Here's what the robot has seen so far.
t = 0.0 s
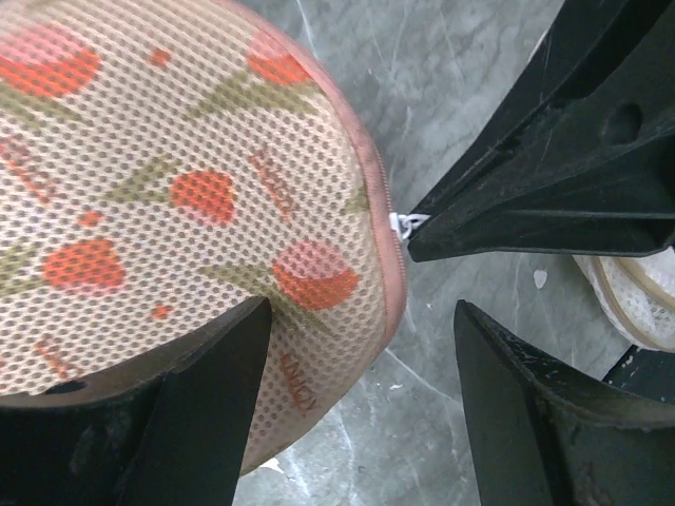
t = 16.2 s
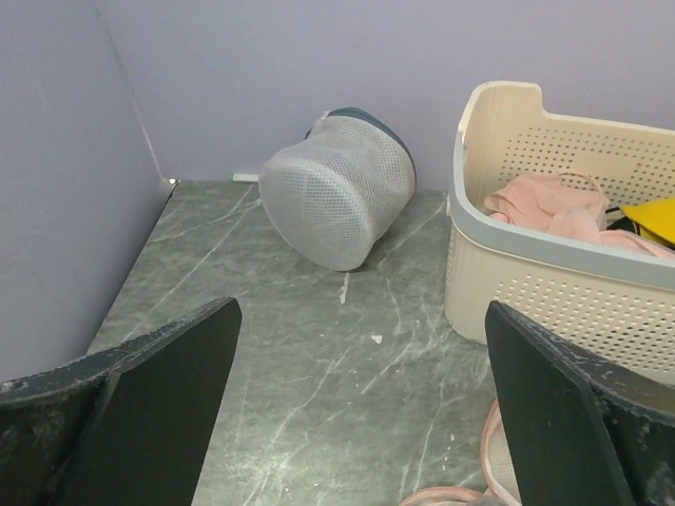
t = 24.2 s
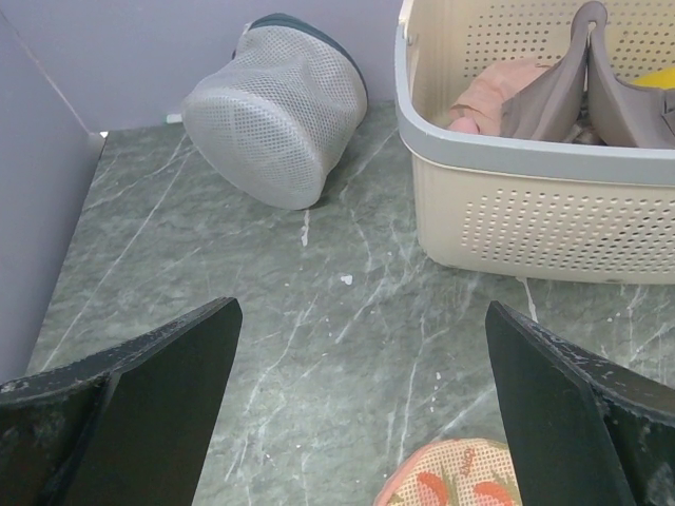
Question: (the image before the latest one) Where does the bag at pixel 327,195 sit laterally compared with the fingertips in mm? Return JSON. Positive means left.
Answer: {"left_mm": 54}

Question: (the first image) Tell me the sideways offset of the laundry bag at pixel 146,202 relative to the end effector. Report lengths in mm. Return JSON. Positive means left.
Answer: {"left_mm": 66}

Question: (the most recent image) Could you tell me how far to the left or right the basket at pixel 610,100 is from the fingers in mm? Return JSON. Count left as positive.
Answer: {"left_mm": -174}

